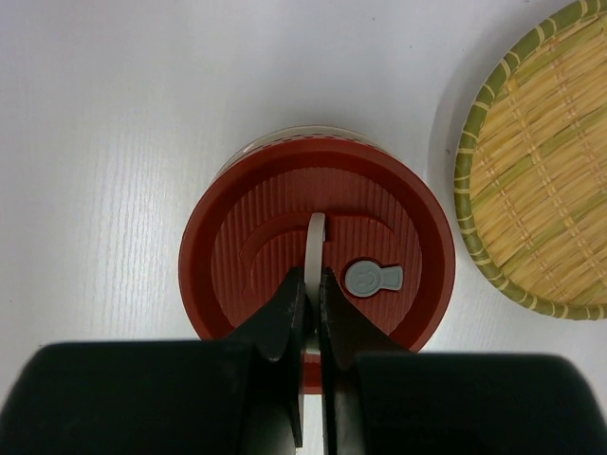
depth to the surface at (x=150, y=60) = 197 mm
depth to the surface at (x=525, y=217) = 213 mm
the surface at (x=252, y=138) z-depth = 209 mm
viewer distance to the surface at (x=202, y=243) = 148 mm
